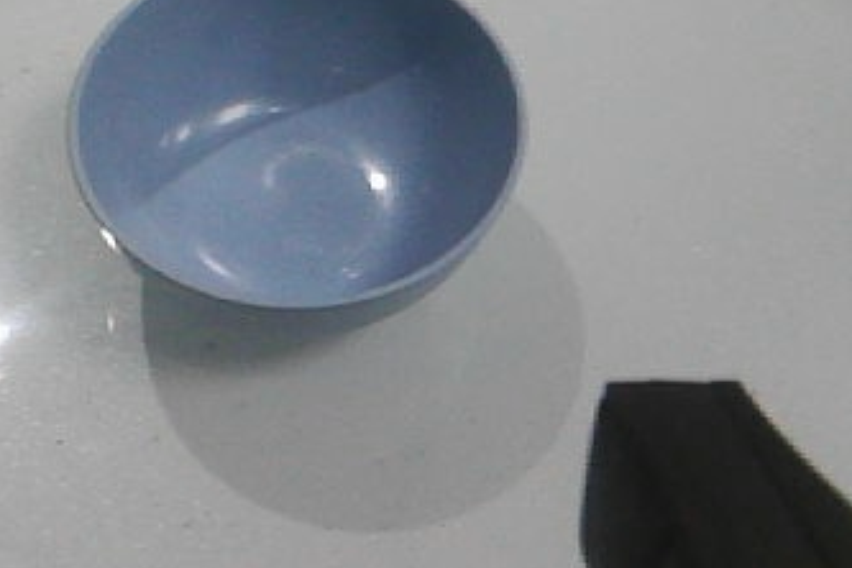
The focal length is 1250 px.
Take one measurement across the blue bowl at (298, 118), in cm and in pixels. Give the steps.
True size ≈ 13.1 cm
Edges: (70, 127), (520, 127)
Apparent size = 520 - 70 = 450 px
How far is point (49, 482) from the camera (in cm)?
36.1
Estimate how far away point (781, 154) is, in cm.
41.9
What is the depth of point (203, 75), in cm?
41.6
